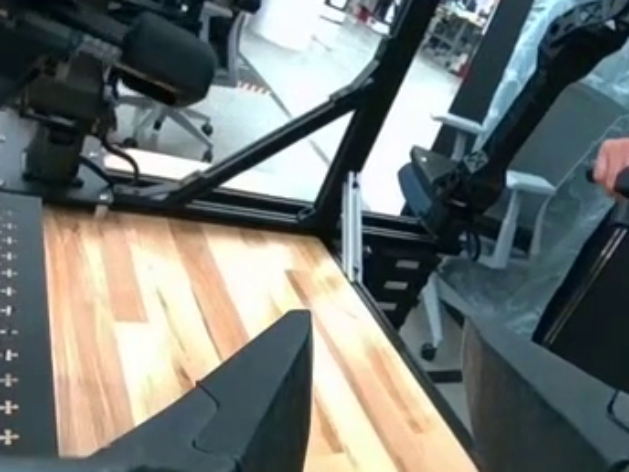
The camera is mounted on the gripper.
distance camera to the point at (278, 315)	668 mm
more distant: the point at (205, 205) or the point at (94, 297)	the point at (205, 205)
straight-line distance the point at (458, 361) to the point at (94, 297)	2059 mm
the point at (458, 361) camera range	2416 mm
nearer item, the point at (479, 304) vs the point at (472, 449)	the point at (472, 449)
